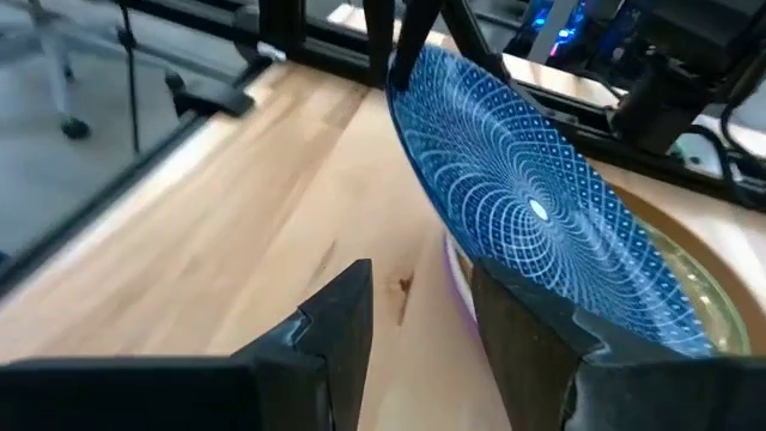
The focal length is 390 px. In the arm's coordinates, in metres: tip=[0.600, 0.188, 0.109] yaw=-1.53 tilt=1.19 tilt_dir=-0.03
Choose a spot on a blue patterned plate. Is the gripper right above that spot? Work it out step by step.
Blue patterned plate: at (533, 213)
Going straight down, the gripper lands at: (362, 419)
Error right in the image ≈ 0.071 m
Error up in the image ≈ 0.074 m
Image right, in the arm's axes = (cos(yaw), sin(yaw)) = (cos(-1.53), sin(-1.53)) = (0.041, -0.999)
Image up, in the arm's axes = (-sin(yaw), cos(yaw)) = (0.999, 0.041)
Move = error right × image right + error up × image up = 0.071 × (0.041, -0.999) + 0.074 × (0.999, 0.041) = (0.077, -0.068) m
Target = tip + move = (0.600, 0.188) + (0.077, -0.068) = (0.677, 0.120) m
Length of the move = √(0.077² + (-0.068)²) = 0.103 m
Lined up (within 0.02 m)? 0.103 ≥ 0.02, so no
